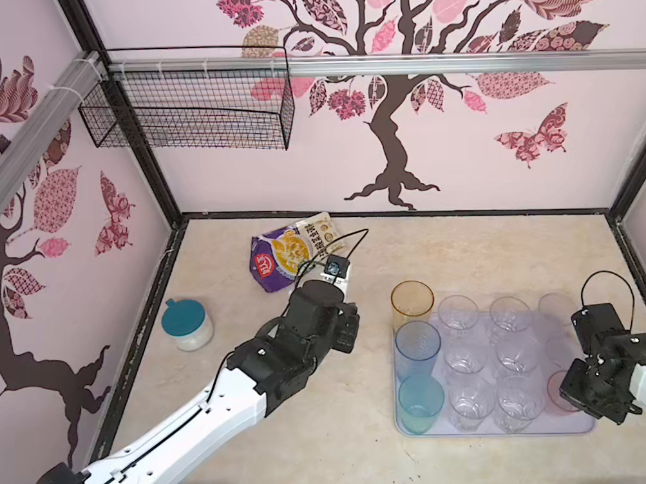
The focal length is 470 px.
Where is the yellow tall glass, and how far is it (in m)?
(414, 301), 0.905 m
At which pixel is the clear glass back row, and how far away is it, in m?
(518, 354), 0.902 m
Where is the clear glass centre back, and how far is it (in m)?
(520, 405), 0.893 m
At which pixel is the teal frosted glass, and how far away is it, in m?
(419, 398), 0.888 m
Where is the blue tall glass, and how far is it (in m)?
(415, 353), 0.818 m
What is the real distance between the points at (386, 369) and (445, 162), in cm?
54.2
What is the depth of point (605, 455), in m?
0.846
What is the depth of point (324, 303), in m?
0.587
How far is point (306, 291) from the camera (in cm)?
59.6
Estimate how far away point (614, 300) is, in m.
1.065
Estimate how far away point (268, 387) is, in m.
0.531
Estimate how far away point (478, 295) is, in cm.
107.8
